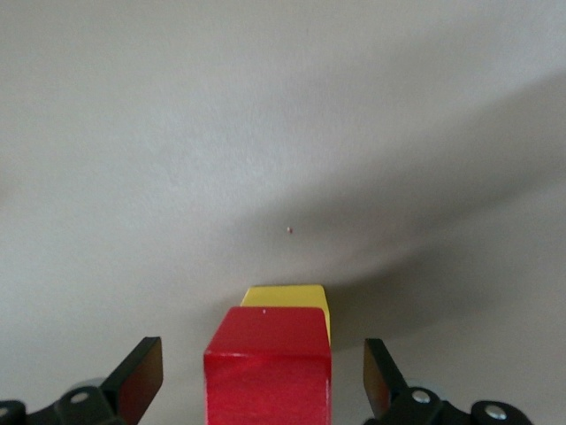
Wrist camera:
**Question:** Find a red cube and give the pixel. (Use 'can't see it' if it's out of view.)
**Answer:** x=266, y=363

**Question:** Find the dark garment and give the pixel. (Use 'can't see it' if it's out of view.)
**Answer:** can't see it

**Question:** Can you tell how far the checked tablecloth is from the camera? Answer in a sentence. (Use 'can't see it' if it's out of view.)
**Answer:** can't see it

